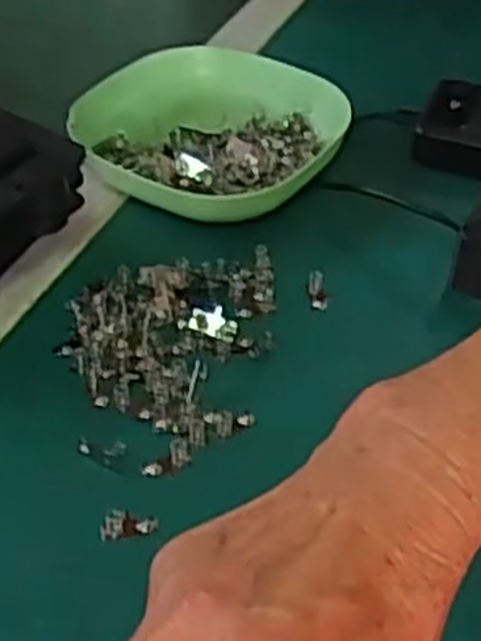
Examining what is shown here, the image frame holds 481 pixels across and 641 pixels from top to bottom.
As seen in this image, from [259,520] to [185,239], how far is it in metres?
0.277

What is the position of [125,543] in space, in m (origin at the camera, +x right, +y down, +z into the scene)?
(-0.044, 0.085, 0.380)

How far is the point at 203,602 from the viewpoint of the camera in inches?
9.63

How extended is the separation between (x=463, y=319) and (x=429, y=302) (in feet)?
0.062

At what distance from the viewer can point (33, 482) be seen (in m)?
0.401

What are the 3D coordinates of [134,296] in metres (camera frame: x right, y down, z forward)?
(-0.051, -0.011, 0.486)

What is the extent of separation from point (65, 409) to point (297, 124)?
9.75 inches

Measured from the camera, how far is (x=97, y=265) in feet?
1.692

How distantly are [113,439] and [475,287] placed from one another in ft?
0.653

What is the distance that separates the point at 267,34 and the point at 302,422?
1.496ft

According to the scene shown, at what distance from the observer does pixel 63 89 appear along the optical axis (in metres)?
0.951

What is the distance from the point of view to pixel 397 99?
2.561ft

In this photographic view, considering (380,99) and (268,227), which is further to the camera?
(380,99)

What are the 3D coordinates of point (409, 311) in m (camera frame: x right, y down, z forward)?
(0.084, -0.004, 0.491)

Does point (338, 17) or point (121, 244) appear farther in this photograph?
point (338, 17)

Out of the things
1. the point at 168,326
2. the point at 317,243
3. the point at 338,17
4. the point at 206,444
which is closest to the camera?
the point at 206,444

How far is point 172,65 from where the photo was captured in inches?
24.17

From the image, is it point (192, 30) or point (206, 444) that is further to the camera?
point (192, 30)

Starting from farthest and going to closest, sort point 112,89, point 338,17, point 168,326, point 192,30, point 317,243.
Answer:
point 192,30, point 338,17, point 112,89, point 317,243, point 168,326

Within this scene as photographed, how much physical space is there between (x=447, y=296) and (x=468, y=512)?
24.3 cm

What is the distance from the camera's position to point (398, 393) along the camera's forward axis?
29.1 centimetres

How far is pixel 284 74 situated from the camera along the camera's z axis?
1.992 feet

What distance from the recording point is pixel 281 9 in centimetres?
79.9
